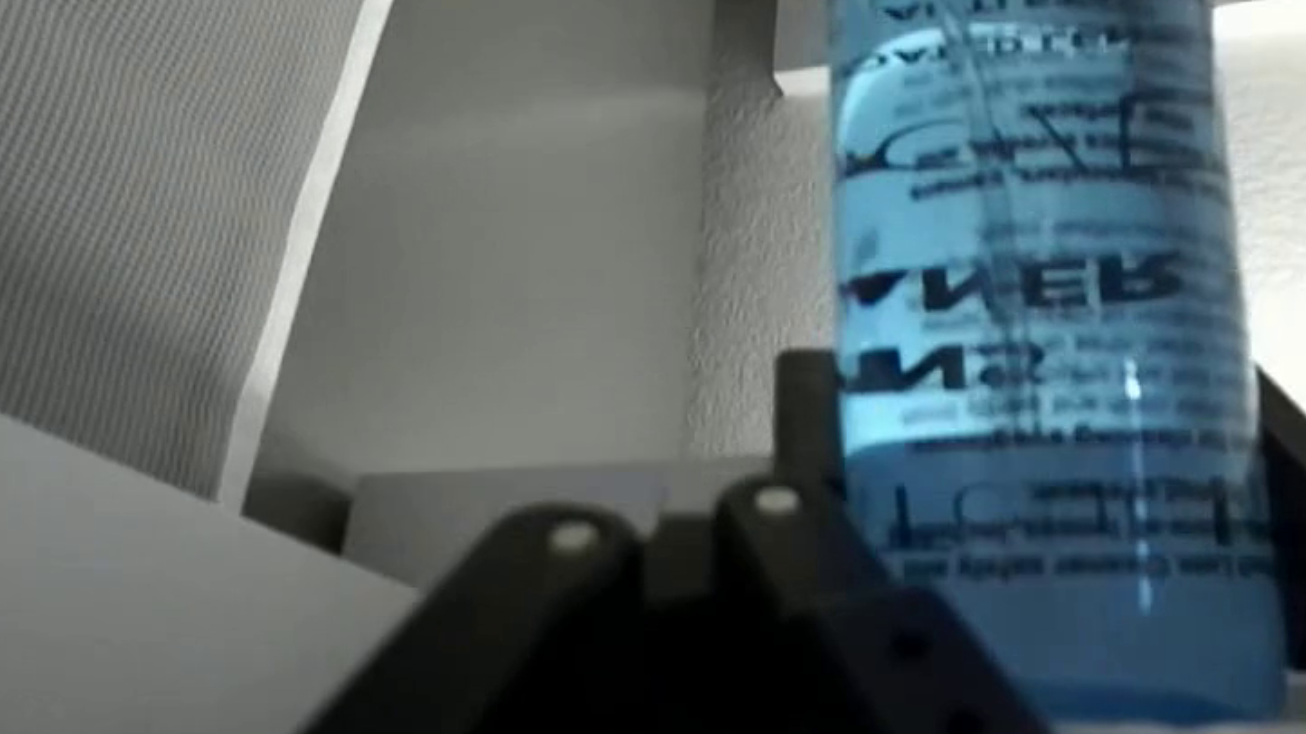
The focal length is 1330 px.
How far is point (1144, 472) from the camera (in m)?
0.129
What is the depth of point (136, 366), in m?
0.312
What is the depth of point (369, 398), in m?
0.429
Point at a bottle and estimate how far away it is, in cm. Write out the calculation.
Pixel: (1044, 349)
Endpoints: (834, 198), (1224, 156)
Size in pixels = √((1224 − 834)² + (198 − 156)²) = 392 px
Physical size ≈ 4.2 cm
Depth = focal length × physical size / size in pixels = 1330 × 4.2 / 392 = 14.2 cm
